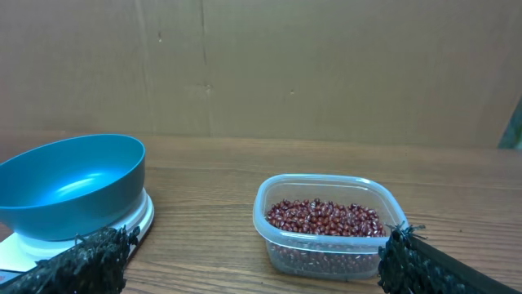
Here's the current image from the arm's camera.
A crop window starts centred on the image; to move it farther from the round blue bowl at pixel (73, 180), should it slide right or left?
right

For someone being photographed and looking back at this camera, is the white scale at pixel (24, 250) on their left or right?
right

